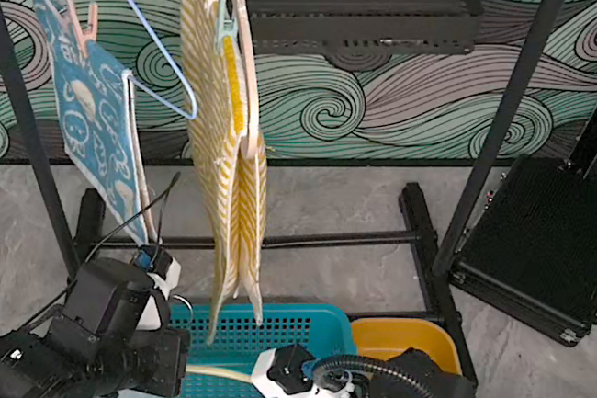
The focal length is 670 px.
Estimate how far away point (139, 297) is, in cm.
58.1
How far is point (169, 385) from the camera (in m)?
0.664
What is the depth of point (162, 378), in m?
0.669
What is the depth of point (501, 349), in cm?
99.1
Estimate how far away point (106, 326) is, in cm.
57.2
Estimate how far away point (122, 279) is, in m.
0.570
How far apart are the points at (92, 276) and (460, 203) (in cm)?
55.9
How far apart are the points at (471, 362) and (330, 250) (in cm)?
27.8
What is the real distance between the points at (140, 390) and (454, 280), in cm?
57.0
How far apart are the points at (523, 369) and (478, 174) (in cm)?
31.4
